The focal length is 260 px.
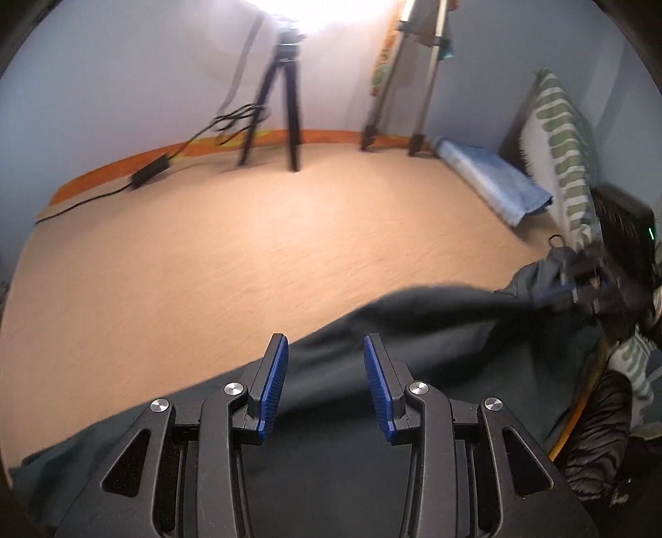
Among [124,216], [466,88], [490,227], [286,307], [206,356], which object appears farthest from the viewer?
[466,88]

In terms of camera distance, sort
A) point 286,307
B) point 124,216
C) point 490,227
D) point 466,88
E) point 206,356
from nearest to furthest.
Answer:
point 206,356
point 286,307
point 124,216
point 490,227
point 466,88

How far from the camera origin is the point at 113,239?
210mm

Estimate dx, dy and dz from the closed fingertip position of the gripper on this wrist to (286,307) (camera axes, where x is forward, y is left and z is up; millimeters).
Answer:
(69, 32, 9)

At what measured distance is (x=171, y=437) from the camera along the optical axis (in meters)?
0.06

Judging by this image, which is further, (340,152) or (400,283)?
(340,152)

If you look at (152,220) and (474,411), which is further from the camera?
(152,220)

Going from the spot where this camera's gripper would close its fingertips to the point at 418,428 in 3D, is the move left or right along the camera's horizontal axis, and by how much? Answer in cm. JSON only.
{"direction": "right", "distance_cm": 2.8}

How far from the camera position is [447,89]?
1.371ft

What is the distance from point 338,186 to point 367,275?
14.1 cm

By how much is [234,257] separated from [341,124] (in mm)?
371

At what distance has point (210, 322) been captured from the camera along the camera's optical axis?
0.592ft

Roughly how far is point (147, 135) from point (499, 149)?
37.75 inches

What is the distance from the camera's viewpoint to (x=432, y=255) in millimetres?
267

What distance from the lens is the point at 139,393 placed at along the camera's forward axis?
0.13m

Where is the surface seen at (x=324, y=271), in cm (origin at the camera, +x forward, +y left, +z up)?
(22.7, 0.2, 0.3)

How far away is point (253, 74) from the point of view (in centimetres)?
30.6

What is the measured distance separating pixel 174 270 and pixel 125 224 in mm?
116

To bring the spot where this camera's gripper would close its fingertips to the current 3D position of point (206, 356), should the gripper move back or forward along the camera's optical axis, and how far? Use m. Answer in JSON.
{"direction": "forward", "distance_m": 0.033}

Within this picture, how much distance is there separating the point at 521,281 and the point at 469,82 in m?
0.54

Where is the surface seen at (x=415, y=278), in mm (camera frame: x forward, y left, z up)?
(241, -88, -3)

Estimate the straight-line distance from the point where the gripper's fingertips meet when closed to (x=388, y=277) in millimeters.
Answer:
125

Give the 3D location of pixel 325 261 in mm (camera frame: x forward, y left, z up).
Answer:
(234, 1, 13)

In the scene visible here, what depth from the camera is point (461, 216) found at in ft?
1.09

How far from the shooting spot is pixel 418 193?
1.128 feet

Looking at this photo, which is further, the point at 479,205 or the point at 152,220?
the point at 479,205

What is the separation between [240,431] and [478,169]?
50.8cm
